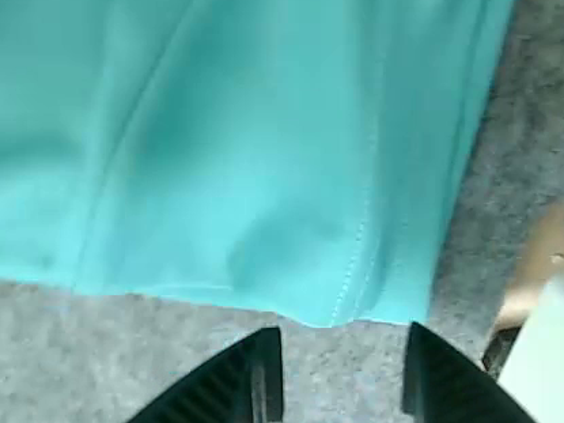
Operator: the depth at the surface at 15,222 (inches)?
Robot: 7.0
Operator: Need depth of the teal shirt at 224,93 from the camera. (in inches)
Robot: 6.5
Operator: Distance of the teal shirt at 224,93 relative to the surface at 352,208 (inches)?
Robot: 1.9
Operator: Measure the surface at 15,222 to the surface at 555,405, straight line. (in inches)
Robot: 6.1
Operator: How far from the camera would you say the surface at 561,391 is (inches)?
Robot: 6.2
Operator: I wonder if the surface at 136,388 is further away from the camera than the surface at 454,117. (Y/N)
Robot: Y
